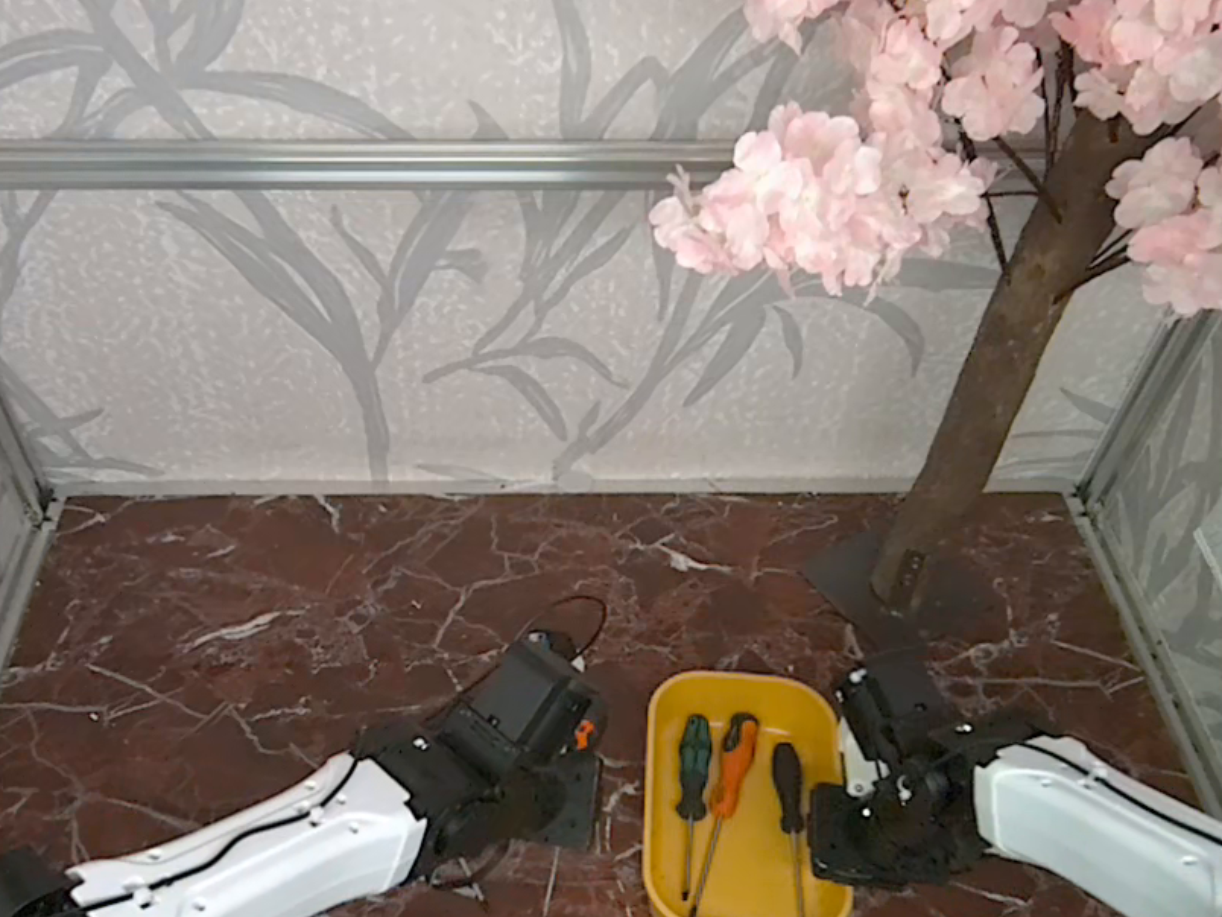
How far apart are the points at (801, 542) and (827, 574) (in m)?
0.05
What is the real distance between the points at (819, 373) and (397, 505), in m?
0.47
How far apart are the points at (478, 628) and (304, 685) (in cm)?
17.7
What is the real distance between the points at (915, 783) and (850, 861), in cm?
15.9
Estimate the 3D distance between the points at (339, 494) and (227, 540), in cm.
12.9
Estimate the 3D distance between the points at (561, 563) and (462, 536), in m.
0.11
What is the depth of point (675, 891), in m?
0.92
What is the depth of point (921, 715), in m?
0.73
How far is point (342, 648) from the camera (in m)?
1.09
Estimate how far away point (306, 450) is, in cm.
123.8
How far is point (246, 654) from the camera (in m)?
1.09
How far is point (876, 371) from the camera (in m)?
1.16
